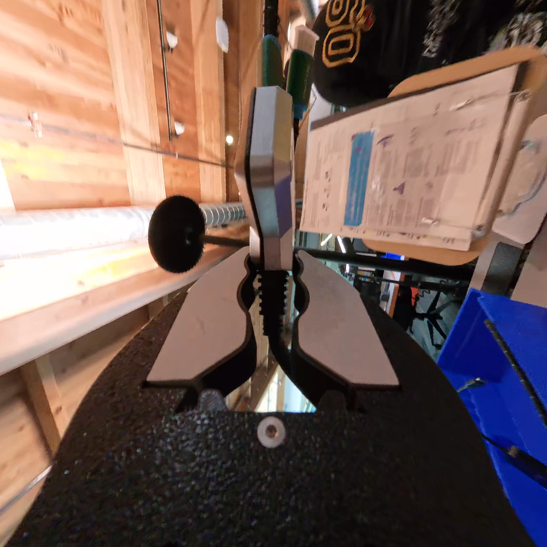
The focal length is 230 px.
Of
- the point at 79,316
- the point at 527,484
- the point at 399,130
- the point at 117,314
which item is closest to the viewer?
the point at 527,484

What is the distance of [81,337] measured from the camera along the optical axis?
7.605ft

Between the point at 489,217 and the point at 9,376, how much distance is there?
298.7 centimetres

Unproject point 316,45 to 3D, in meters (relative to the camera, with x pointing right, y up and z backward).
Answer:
(0.225, 1.179, -1.201)

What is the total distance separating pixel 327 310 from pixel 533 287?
21.08 inches

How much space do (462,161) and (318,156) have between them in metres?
0.347

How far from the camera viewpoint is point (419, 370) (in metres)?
0.065

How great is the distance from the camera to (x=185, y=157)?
8.208 ft

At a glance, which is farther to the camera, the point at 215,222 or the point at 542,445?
the point at 215,222

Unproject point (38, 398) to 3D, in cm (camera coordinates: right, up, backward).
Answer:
(-193.7, -102.8, -193.1)

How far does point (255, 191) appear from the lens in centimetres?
7.9

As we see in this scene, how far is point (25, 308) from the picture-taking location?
56.76 inches

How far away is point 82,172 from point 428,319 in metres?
3.720

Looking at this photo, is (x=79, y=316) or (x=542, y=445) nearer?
(x=542, y=445)

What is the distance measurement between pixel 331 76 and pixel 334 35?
0.537ft

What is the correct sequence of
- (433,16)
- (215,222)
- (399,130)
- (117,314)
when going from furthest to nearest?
(215,222) → (117,314) → (433,16) → (399,130)

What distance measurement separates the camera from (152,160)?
7.750ft

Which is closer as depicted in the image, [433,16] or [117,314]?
[433,16]

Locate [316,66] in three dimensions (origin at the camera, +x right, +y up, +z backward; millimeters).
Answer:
(229, 1105, -1239)

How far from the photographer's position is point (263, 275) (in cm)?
11.2

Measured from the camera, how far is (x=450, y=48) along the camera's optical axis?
1053 mm

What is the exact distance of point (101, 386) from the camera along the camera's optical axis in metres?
0.062

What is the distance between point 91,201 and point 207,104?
2.094 m
